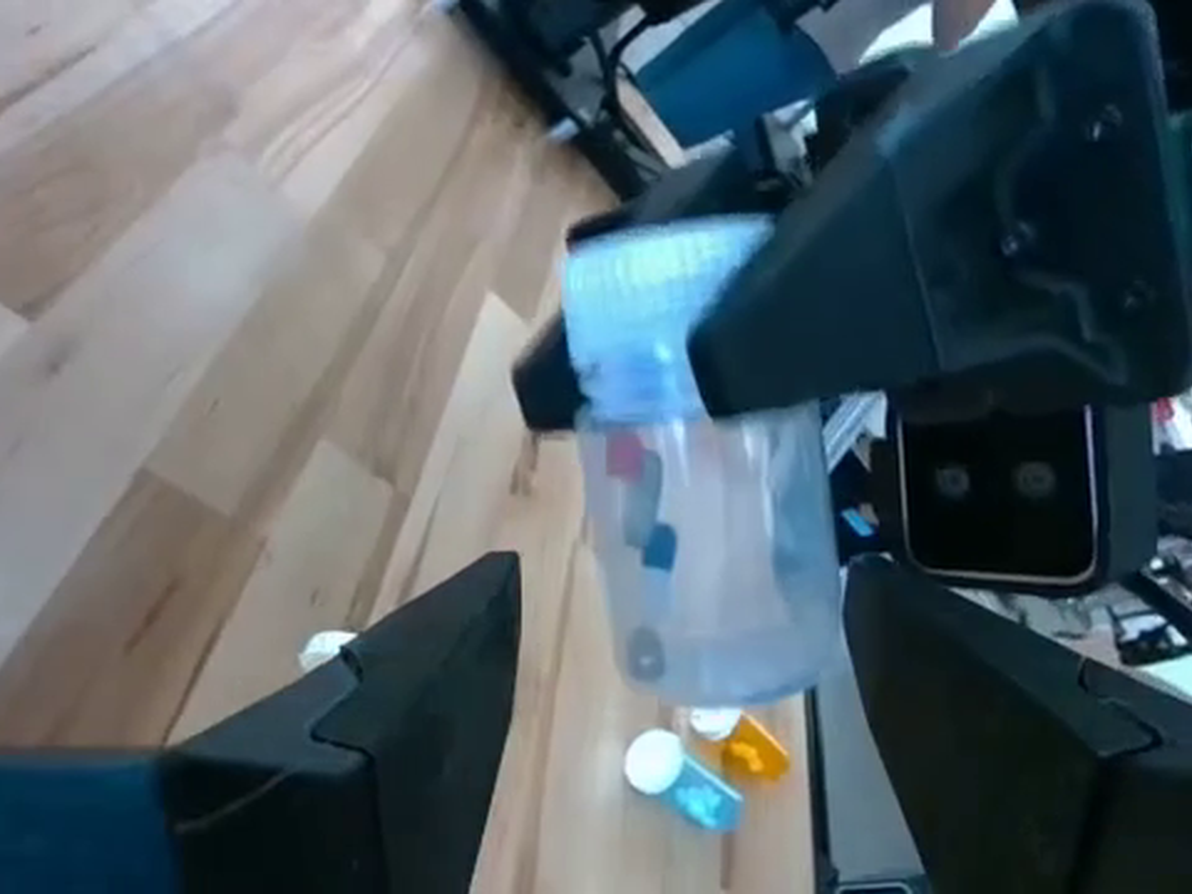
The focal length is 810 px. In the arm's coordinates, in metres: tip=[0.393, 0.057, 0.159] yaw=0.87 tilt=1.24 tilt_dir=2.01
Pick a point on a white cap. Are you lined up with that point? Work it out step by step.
White cap: pixel (656, 756)
Where the gripper would land if lowered vertically: (120, 819)
Gap right in the picture ~ 0.199 m
Gap up in the picture ~ 0.065 m
Picture right, in the arm's axes = (cos(yaw), sin(yaw)) = (cos(0.87), sin(0.87)) = (0.645, 0.764)
Picture up, in the arm's axes = (-sin(yaw), cos(yaw)) = (-0.764, 0.645)
Move = gap right * picture right + gap up * picture up = 0.199 * (0.645, 0.764) + 0.065 * (-0.764, 0.645) = (0.079, 0.194) m
Target = tip + move = (0.393, 0.057) + (0.079, 0.194) = (0.472, 0.251) m
Length of the move = sqrt(0.079**2 + 0.194**2) = 0.209 m
Lined up (within 0.02 m)? 0.209 >= 0.02, so no
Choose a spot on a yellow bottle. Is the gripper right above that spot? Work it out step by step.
Yellow bottle: pixel (756, 756)
Where the gripper would land if lowered vertically: (120, 819)
Gap right in the picture ~ 0.294 m
Gap up in the picture ~ 0.091 m
Picture right, in the arm's axes = (cos(yaw), sin(yaw)) = (cos(0.87), sin(0.87)) = (0.645, 0.764)
Picture up, in the arm's axes = (-sin(yaw), cos(yaw)) = (-0.764, 0.645)
Move = gap right * picture right + gap up * picture up = 0.294 * (0.645, 0.764) + 0.091 * (-0.764, 0.645) = (0.120, 0.283) m
Target = tip + move = (0.393, 0.057) + (0.120, 0.283) = (0.513, 0.340) m
Length of the move = sqrt(0.120**2 + 0.283**2) = 0.307 m
Lined up (within 0.02 m)? 0.307 >= 0.02, so no
